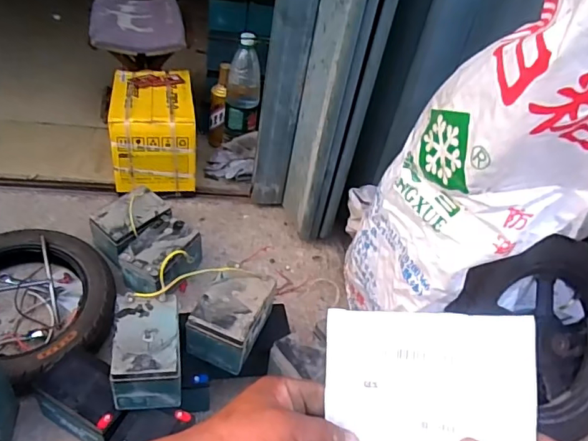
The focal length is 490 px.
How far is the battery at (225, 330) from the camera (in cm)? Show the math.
Edges: (251, 273), (206, 362)
Actual size: about 16.9 cm
Apparent size = sqrt((251 - 206)^2 + (362 - 273)^2) = 100 px
Distance = focal length * actual size / apparent size = 490 * 16.9 / 100 = 82.8 cm
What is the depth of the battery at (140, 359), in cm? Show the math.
Edges: (130, 293), (133, 410)
Actual size: about 18.1 cm
Apparent size = sqrt((133 - 130)^2 + (410 - 293)^2) = 117 px
Distance = focal length * actual size / apparent size = 490 * 18.1 / 117 = 75.8 cm
